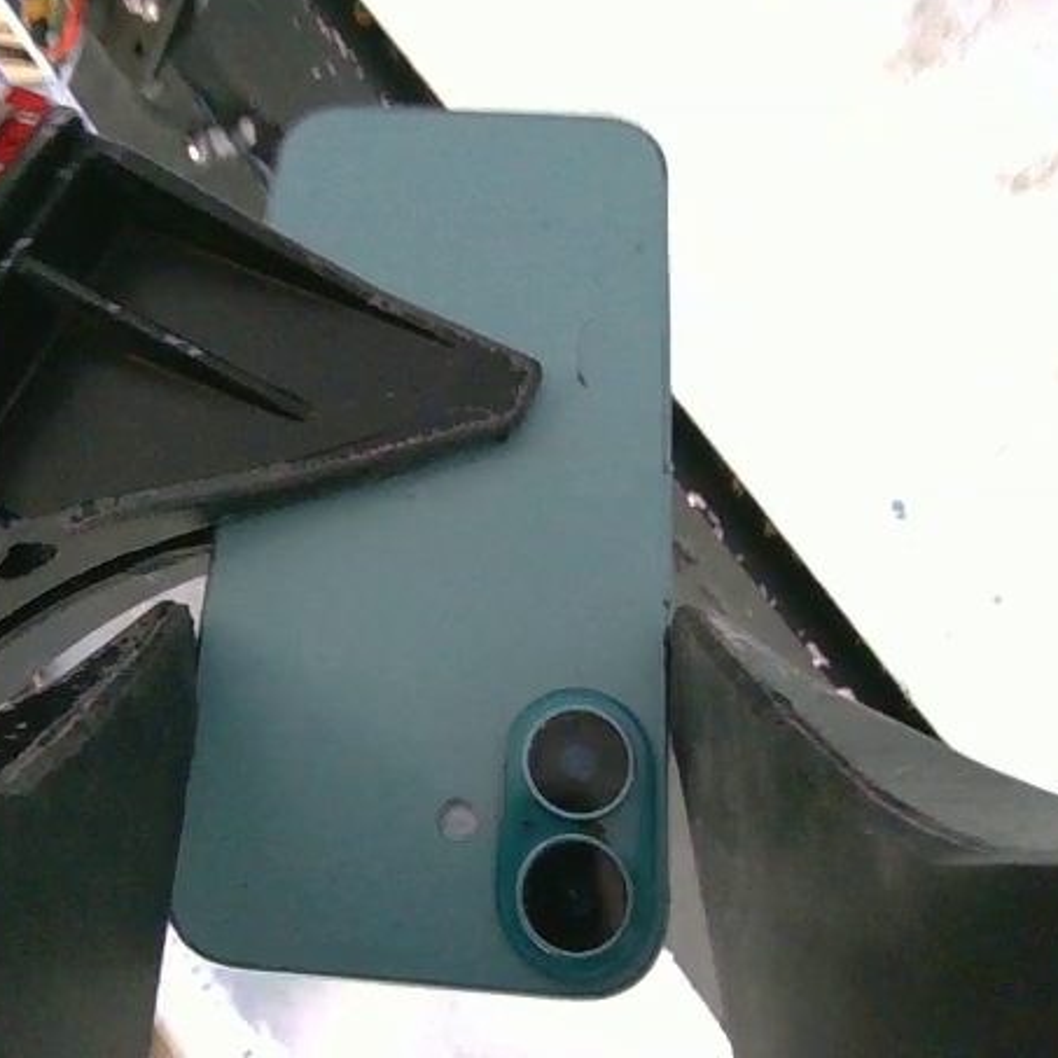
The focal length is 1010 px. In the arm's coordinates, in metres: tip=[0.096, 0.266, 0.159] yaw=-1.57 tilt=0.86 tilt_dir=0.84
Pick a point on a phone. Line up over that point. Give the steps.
Phone: at (423, 846)
Where the gripper would land: (438, 619)
Error right in the picture ~ 0.012 m
Error up in the picture ~ -0.025 m
Picture right, in the arm's axes = (cos(yaw), sin(yaw)) = (cos(-1.57), sin(-1.57)) = (0.001, -1.000)
Picture up, in the arm's axes = (-sin(yaw), cos(yaw)) = (1.000, 0.001)
Move = error right * picture right + error up * picture up = 0.012 * (0.001, -1.000) + (-0.025) * (1.000, 0.001) = (-0.025, -0.012) m
New position = tip + move = (0.096, 0.266) + (-0.025, -0.012) = (0.071, 0.254) m
Distance to move = sqrt((-0.025)**2 + (-0.012)**2) = 0.028 m
Lined up before the move (within 0.02 m)? 0.028 >= 0.02, so no
